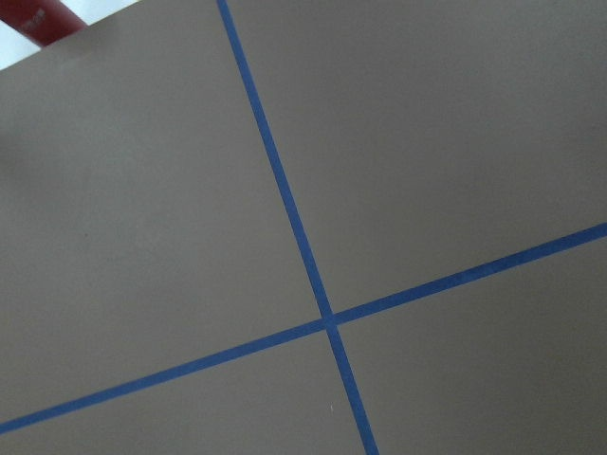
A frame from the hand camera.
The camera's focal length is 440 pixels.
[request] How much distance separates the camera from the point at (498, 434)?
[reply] 13.2 inches
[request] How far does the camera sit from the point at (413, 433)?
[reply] 13.7 inches
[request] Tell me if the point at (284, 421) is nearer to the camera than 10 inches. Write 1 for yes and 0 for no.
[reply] 0
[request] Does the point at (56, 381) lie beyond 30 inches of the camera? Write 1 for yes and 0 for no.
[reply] 0
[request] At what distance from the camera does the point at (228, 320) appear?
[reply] 15.6 inches
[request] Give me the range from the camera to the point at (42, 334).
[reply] 17.2 inches
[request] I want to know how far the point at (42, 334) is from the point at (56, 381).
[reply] 1.9 inches
